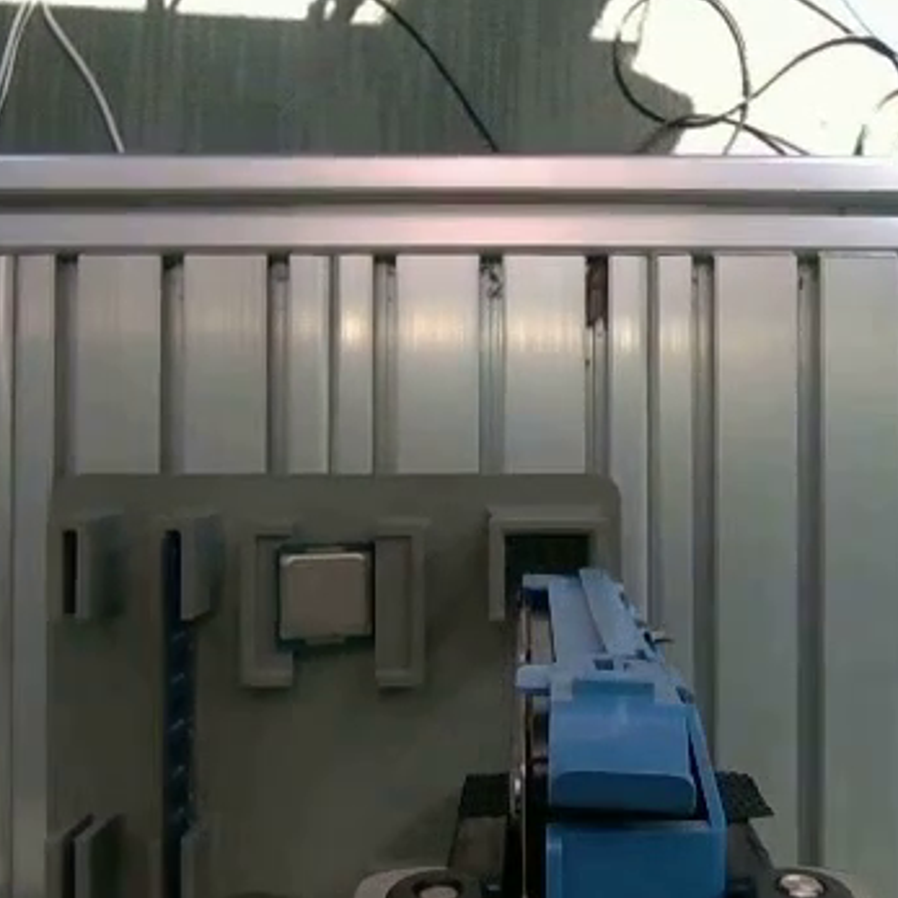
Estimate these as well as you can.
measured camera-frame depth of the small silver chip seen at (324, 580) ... 364mm.
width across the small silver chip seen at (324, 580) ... 32mm.
